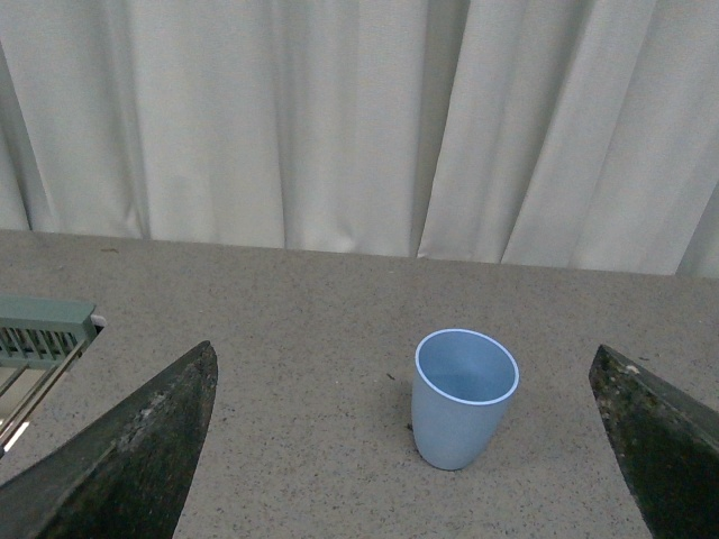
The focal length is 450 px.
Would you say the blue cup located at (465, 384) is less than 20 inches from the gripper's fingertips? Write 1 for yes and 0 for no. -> 1
